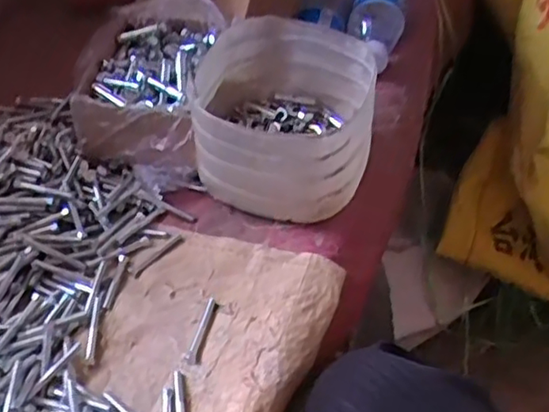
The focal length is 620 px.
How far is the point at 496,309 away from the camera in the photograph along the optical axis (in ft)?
3.03

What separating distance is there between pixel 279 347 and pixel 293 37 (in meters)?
0.28

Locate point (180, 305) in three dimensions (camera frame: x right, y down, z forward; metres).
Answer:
(-0.079, 0.083, 0.523)

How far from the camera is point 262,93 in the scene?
63.4 cm

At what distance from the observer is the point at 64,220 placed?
1.875 ft

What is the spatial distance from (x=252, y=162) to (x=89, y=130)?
17.6cm

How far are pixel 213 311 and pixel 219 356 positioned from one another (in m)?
0.04

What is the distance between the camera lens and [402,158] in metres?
0.67

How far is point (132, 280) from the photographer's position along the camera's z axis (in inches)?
21.29

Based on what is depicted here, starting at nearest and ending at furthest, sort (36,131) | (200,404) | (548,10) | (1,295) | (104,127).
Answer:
(200,404) < (1,295) < (104,127) < (36,131) < (548,10)

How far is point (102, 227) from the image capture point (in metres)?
0.58

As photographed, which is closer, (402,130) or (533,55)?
(402,130)

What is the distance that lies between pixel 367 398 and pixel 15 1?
67.2 centimetres

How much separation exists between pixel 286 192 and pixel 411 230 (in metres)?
0.51

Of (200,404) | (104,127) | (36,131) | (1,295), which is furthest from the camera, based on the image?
(36,131)

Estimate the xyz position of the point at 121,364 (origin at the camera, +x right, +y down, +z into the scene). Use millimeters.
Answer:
(-122, 126, 496)

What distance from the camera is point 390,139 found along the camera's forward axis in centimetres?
65.4

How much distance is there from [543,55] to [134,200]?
60.6 cm

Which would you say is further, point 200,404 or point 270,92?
point 270,92

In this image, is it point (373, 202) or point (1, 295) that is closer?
point (1, 295)

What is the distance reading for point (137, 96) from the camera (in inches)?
23.64

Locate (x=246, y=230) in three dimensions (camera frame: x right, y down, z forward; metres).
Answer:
(-0.026, 0.022, 0.574)

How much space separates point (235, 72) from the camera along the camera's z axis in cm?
61.5
